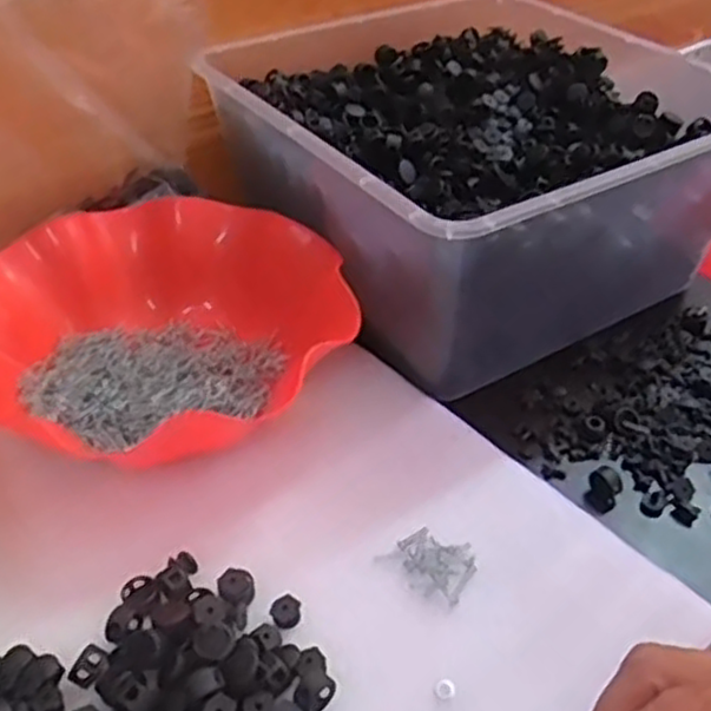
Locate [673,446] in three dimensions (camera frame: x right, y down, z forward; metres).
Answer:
(0.186, 0.053, 0.484)

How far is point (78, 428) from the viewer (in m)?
0.468

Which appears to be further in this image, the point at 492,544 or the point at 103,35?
the point at 103,35

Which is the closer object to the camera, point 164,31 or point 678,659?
point 678,659

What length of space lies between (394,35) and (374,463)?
369 millimetres

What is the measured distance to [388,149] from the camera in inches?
21.82

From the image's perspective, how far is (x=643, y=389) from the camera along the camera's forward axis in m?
0.522

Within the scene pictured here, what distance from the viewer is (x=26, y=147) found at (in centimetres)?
51.4

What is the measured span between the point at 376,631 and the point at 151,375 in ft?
0.691

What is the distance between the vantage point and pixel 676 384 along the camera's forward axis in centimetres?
52.5

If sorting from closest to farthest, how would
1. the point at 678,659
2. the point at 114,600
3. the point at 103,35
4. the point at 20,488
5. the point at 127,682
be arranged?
the point at 678,659 → the point at 127,682 → the point at 114,600 → the point at 20,488 → the point at 103,35

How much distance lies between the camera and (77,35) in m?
0.523

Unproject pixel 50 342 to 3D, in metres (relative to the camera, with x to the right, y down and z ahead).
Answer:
(-0.190, -0.008, 0.532)

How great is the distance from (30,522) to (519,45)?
0.514m

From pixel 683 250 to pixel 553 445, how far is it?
0.192 m

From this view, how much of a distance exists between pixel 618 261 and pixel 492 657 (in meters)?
0.274

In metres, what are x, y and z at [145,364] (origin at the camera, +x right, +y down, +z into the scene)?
(-0.126, 0.006, 0.512)

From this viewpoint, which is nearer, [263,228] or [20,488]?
[20,488]

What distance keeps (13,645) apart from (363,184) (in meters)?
0.277

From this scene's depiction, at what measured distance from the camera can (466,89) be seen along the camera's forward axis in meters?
0.645

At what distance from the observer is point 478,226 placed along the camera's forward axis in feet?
1.346

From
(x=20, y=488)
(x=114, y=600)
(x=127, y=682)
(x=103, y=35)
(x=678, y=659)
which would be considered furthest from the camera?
(x=103, y=35)

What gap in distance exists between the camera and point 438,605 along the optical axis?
15.52 inches
